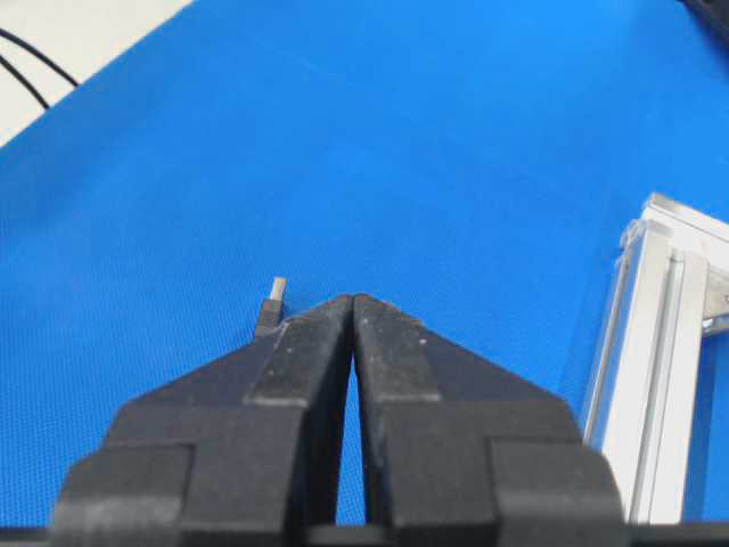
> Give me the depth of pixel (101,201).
29.3 cm
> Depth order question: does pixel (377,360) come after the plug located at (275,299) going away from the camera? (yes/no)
no
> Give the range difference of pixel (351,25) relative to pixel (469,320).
11.3 cm
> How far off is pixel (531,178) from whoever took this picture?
35.5 cm
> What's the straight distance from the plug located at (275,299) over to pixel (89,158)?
10.5 cm
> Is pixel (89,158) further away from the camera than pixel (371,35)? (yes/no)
no
